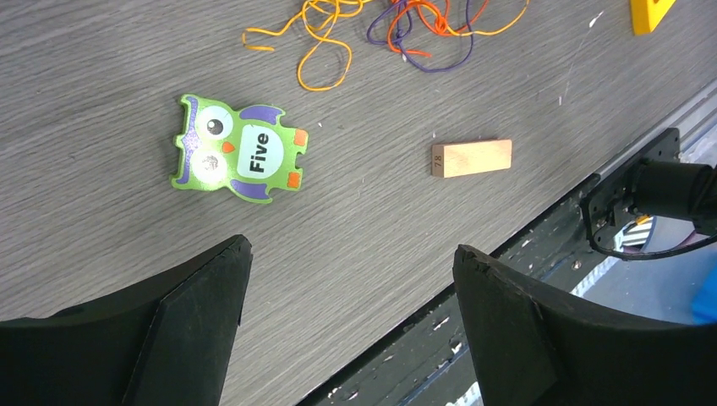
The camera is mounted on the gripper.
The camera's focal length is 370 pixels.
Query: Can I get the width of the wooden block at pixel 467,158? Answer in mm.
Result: 25
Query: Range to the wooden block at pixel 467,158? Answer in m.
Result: 0.285
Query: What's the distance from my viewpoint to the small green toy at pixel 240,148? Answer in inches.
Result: 7.8
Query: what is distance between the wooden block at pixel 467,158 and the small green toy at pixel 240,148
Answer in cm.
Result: 17.3
